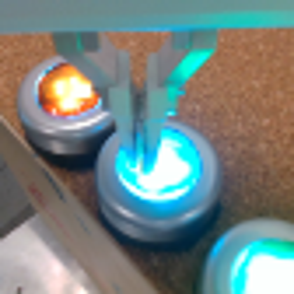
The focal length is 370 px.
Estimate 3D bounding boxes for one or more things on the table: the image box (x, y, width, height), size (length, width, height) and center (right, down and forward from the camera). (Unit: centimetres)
1. round silver push light: [94, 122, 126, 120], [6.6, 5.8, 4.5], [0.6, 2.3, 20.3] cm

